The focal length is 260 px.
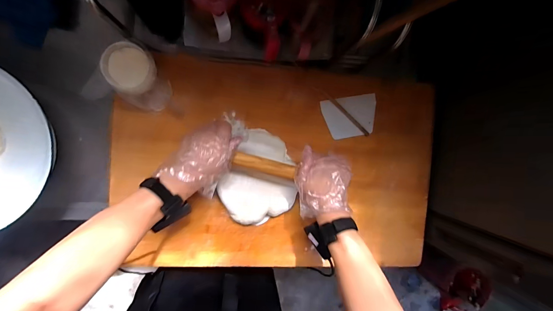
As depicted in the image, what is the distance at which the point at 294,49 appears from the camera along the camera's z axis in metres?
0.509

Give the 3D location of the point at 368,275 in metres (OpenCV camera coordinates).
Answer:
(0.136, 0.176, 0.384)

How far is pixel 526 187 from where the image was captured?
2.094ft

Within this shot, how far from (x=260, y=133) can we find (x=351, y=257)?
29.6 centimetres

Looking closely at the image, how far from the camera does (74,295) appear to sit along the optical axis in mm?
288

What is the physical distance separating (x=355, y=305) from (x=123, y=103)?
0.536 metres

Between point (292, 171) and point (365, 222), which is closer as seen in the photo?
point (292, 171)

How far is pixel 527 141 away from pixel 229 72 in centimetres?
73.2

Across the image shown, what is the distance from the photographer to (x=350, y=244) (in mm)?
423

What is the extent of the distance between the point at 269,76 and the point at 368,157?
28.7cm

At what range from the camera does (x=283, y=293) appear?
5.043 ft

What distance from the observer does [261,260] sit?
58.1 cm

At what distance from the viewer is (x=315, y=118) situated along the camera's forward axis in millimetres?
577

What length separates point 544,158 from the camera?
590 mm

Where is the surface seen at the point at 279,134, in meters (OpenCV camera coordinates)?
(0.007, -0.047, 0.581)

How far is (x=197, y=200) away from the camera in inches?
21.51

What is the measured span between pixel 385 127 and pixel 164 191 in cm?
48.3

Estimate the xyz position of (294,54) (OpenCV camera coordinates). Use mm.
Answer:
(36, -199, 514)

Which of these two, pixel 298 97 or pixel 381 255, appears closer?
pixel 298 97

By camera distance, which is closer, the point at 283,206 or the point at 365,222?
the point at 283,206

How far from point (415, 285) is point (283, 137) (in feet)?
5.504
